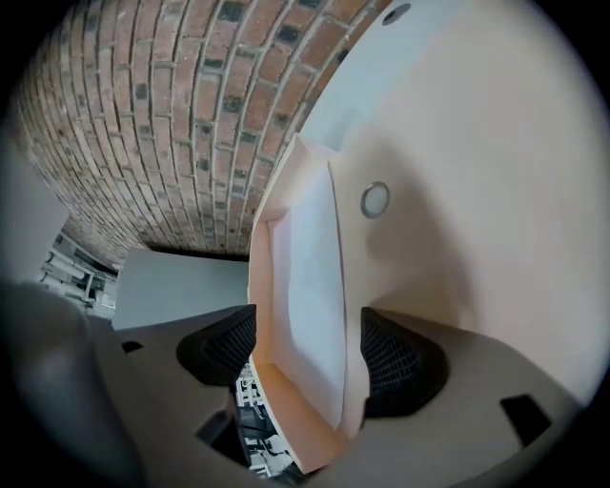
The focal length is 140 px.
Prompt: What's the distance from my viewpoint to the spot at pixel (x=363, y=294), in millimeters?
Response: It's 105 millimeters away.

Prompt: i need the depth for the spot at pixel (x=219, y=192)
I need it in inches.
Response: Its depth is about 17.3 inches.

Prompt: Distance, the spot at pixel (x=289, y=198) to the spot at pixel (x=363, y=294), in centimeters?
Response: Close to 17.4 centimeters.

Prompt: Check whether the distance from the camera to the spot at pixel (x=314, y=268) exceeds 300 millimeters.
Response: nope

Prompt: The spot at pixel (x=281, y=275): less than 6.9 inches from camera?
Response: nope

